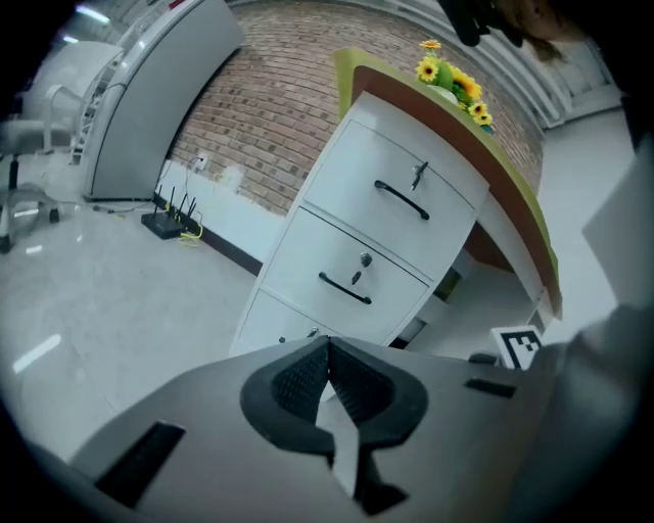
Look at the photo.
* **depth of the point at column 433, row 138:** 0.212 meters.
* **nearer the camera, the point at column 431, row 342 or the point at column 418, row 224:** The point at column 418, row 224.
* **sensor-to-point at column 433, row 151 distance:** 0.219 meters.
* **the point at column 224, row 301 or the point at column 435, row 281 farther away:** The point at column 224, row 301.
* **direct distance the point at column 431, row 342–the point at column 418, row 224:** 0.760 meters.
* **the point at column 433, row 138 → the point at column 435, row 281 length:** 0.282 meters.
